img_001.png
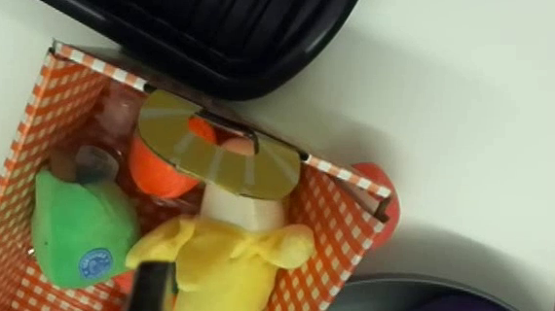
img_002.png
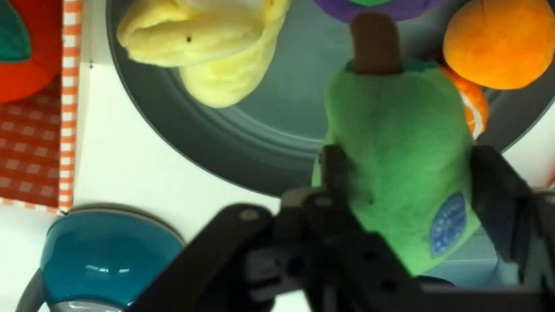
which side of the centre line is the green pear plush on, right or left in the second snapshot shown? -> right
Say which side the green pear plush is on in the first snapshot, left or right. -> left
